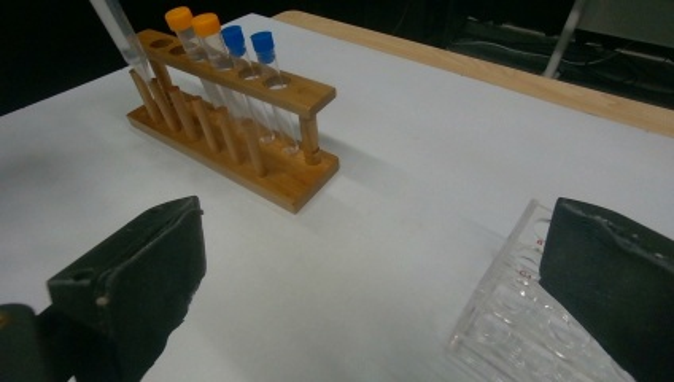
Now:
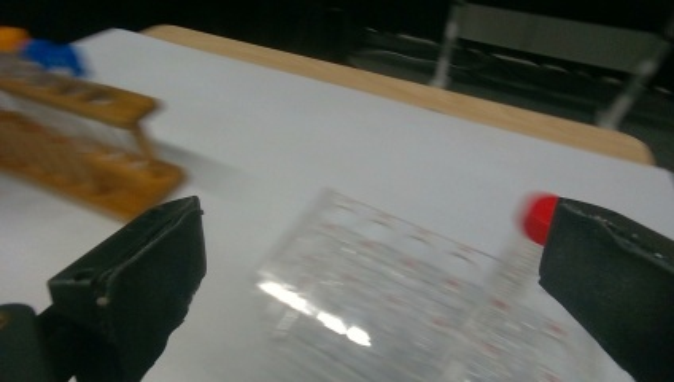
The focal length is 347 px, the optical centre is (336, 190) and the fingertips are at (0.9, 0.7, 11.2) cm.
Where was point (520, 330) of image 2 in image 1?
out of view
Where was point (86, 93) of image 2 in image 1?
[266, 77]
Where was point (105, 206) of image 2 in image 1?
[266, 187]
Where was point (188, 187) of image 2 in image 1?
[340, 176]
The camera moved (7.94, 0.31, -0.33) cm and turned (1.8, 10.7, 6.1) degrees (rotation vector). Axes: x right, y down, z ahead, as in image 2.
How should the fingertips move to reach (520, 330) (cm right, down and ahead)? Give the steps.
Same point in image 1: out of view, so can't triangulate
Estimated depth ≈ 21.2 cm
Right of the camera ≈ 11.4 cm
Down from the camera ≈ 8.6 cm
From the fingertips = (right, down, depth) - fingertips = (11.4, 8.6, 21.2) - (0.9, 0.7, 11.2) = (10.5, 7.9, 10.0) cm
Would closing now pinch that exact spot? no
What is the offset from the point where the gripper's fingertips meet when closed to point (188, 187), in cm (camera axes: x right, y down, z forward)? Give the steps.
Same point in image 1: (340, 176)
Lens distortion: small
Corrected for the turn = (340, 176) rotated by (-1.8, -10.7, -6.1) degrees = (274, 190)
Shift in x = 274 - 188 = 86 px
Pixels from centre = 274 - 336 = -62 px
Depth = (focal length × move right - pixels from centre × move ahead) / shift = (347 × 7.94 - (-62) × (-0.33)) / 86 = (2755.18 - 20.46) / 86 = 2734.72 / 86 = 31.8 cm
Right of the camera = (x - centre x) × depth / focal length = (188 - 336) × 31.8 / 347 = -13.6 cm
Down from the camera = (y - centre y) × depth / focal length = (187 - 190) × 31.8 / 347 = -0.3 cm
From the fingertips = (right, down, depth) - fingertips = (-13.6, -0.3, 31.8) - (0.9, 0.7, 11.2) = (-14.5, -1.0, 20.6) cm
Would closing now pinch that exact spot? no
